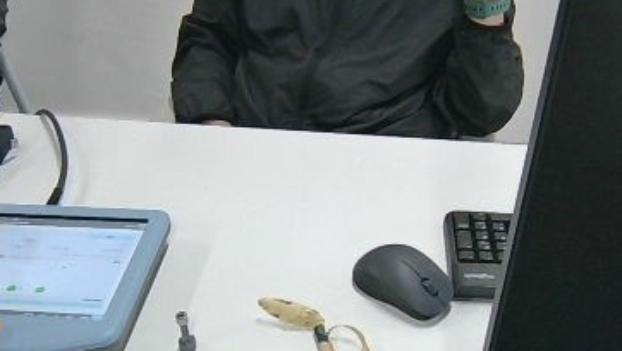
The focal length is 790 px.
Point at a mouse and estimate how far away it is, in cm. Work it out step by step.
Location: (396, 274)
Endpoints: (362, 258), (450, 300)
Size in the image = √((450 - 362)² + (300 - 258)²) = 98 px
Real size ≈ 9.7 cm
Distance from the camera = focal length × real size / size in the image = 790 × 9.7 / 98 = 78.2 cm
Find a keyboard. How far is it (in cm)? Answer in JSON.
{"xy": [475, 234], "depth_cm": 83.9}
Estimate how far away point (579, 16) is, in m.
0.34
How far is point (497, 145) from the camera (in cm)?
103.4
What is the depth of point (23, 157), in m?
1.01
